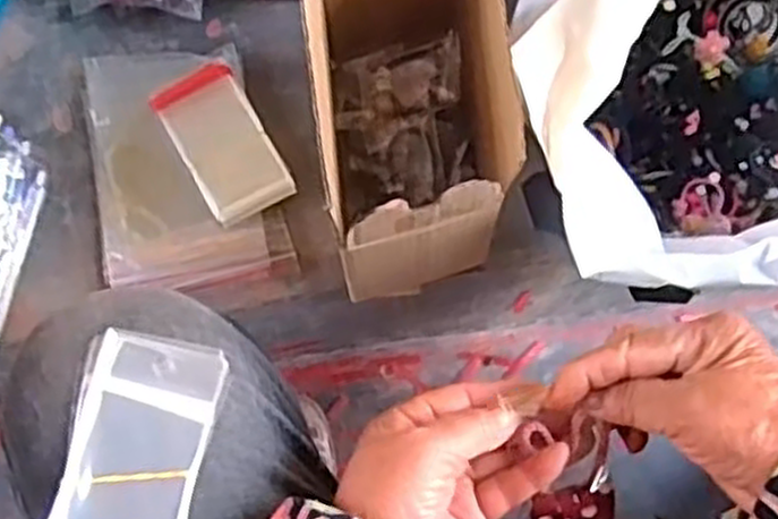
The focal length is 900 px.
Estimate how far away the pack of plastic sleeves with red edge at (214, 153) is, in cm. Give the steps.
Opposite edges: (184, 75), (262, 212)
Real size ≈ 12.0 cm
Apparent size = sqrt((262 - 184)^2 + (212 - 75)^2) = 158 px
Distance = focal length * real size / apparent size = 900 * 12.0 / 158 = 68.4 cm
